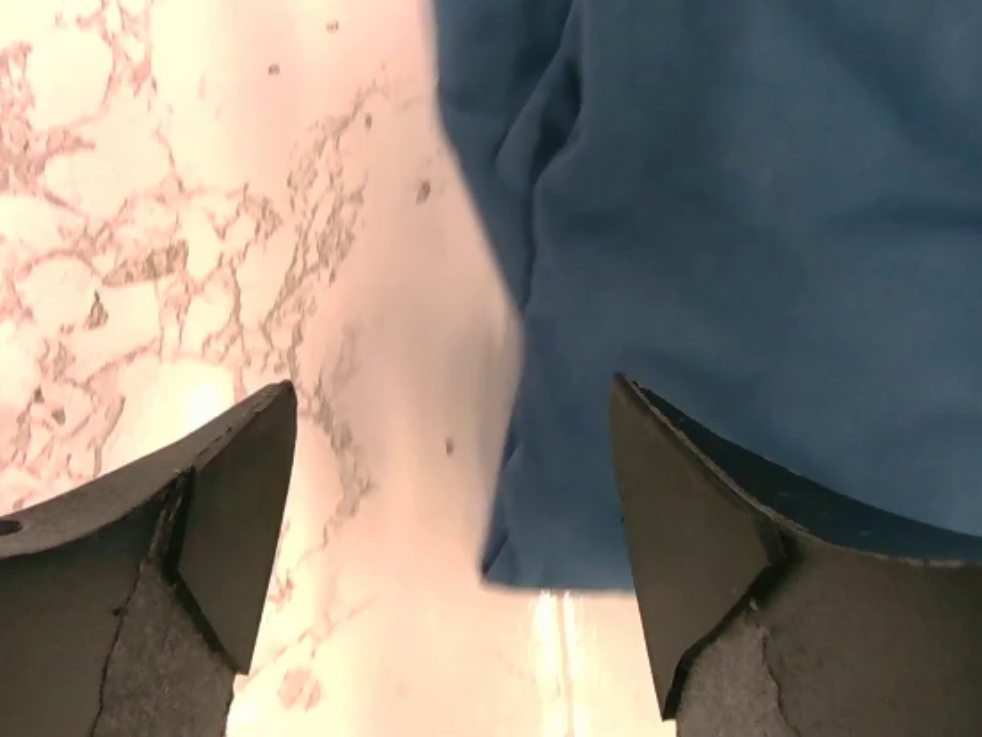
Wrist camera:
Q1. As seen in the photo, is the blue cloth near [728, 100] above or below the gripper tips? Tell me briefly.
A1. The blue cloth near [728, 100] appears above the gripper tips in the photo.

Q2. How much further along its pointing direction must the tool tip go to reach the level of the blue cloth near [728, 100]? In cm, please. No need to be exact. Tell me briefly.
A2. 8 cm.

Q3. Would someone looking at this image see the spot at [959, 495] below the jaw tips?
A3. Yes.

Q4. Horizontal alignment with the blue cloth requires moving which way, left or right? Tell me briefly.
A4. Right, no doubt.

